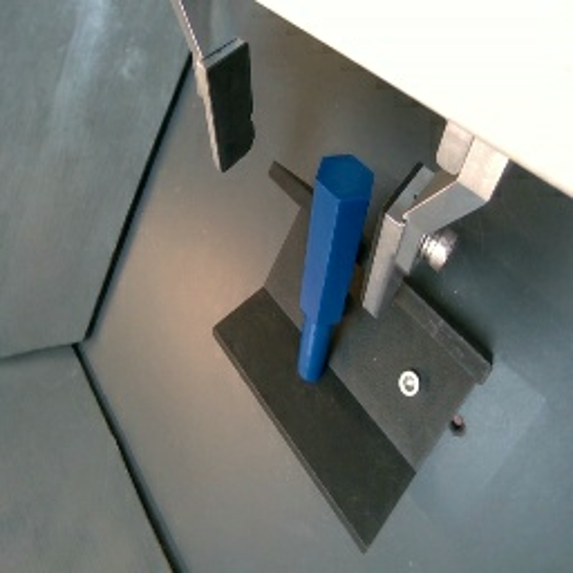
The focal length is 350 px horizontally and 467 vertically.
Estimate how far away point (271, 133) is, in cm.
23.9
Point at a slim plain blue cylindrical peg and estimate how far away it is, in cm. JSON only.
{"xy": [343, 189], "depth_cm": 12.1}
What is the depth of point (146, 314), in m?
0.300
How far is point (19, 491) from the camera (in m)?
0.286
